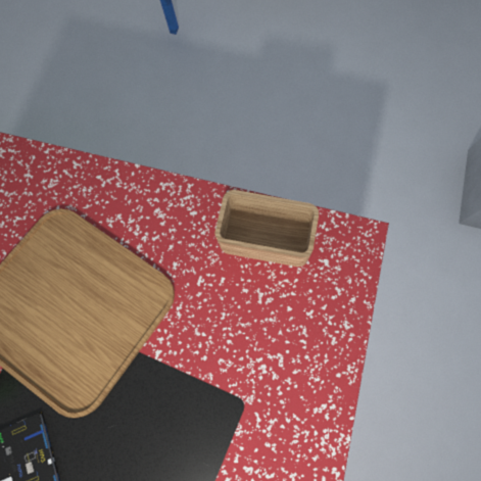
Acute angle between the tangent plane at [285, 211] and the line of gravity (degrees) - 1 deg
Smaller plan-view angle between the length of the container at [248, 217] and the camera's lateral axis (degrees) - 12 deg
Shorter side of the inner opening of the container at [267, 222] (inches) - 3 in
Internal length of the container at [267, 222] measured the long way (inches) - 6 in
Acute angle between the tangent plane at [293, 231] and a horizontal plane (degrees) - 0 deg
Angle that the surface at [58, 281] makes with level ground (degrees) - 0 deg
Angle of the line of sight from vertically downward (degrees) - 17 deg
